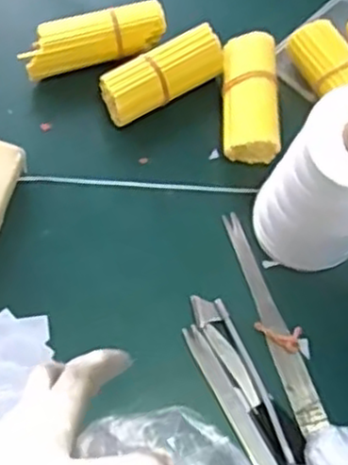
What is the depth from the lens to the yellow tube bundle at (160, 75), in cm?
64.6
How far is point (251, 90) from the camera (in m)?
0.619
